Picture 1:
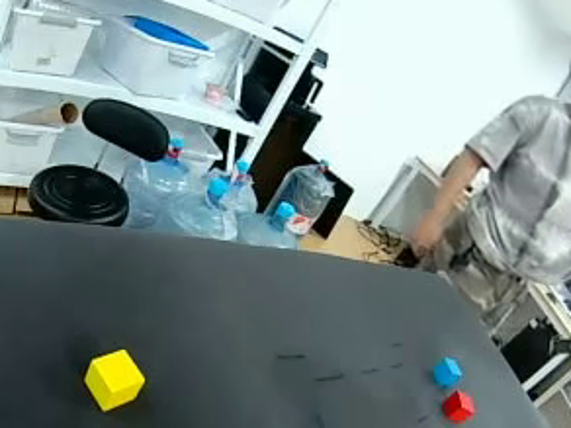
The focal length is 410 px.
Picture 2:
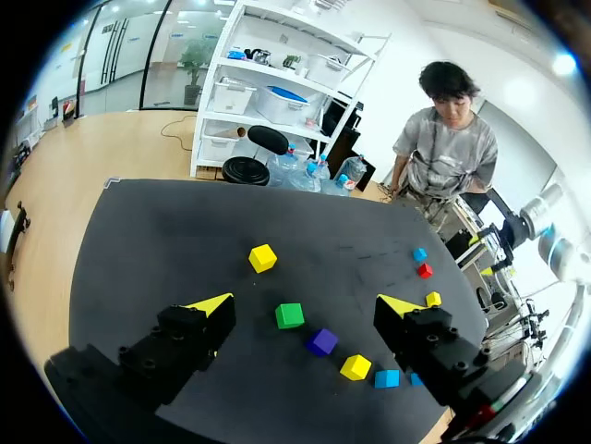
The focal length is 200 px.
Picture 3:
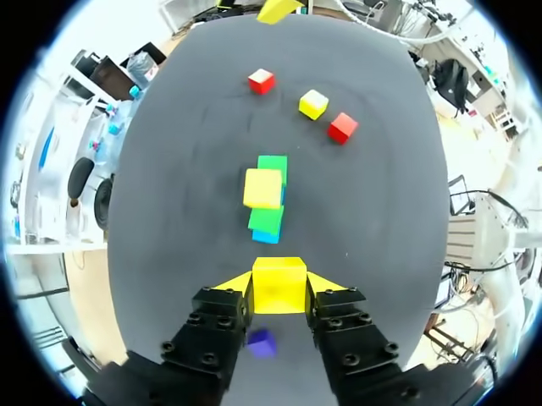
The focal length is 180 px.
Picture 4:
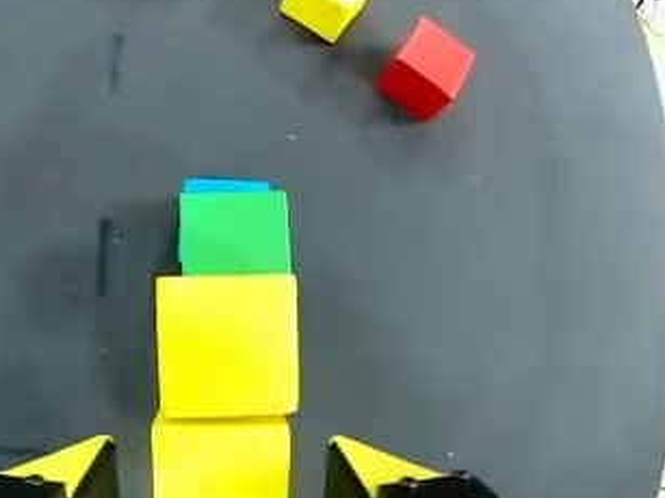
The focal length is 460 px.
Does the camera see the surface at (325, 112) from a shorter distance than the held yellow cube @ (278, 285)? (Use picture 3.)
no
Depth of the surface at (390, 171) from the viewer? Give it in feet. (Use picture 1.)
9.4 feet
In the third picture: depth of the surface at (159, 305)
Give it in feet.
0.7 feet
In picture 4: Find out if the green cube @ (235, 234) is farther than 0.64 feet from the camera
no
